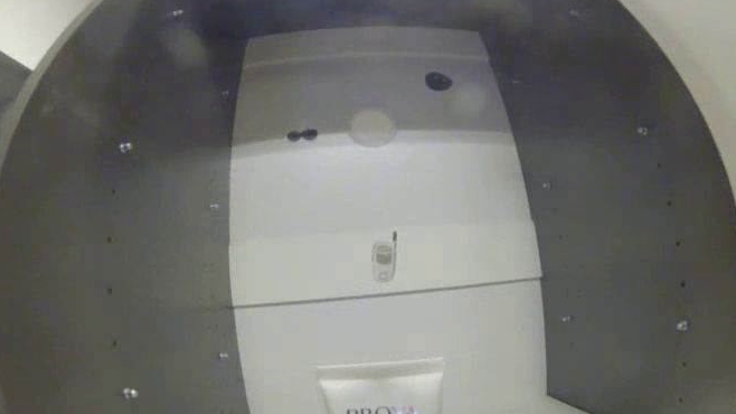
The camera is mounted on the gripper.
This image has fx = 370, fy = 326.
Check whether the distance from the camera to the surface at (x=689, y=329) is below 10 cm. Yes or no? no
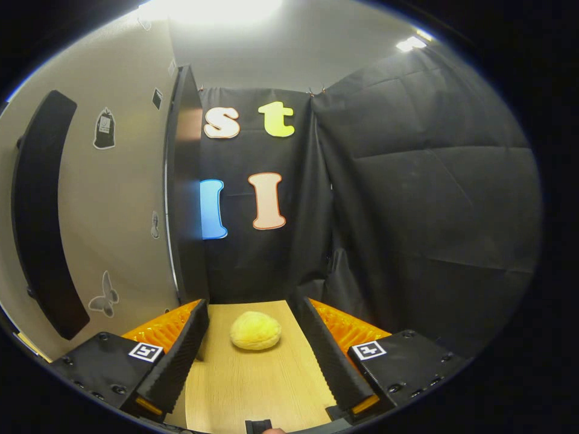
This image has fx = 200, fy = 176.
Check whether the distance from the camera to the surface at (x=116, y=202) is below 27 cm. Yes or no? yes
